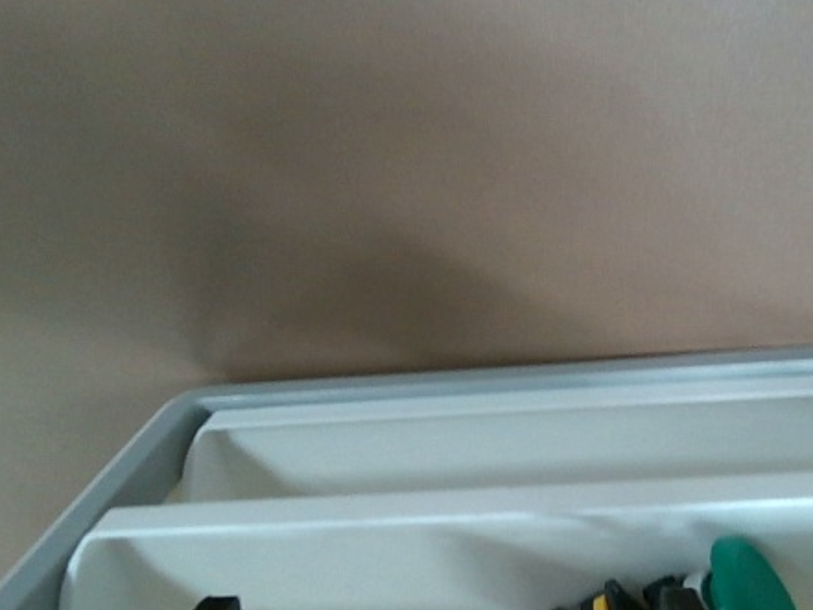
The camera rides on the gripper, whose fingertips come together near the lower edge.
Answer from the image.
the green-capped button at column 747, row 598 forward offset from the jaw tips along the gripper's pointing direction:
2.0cm
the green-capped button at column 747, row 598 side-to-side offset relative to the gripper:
7.4cm to the right
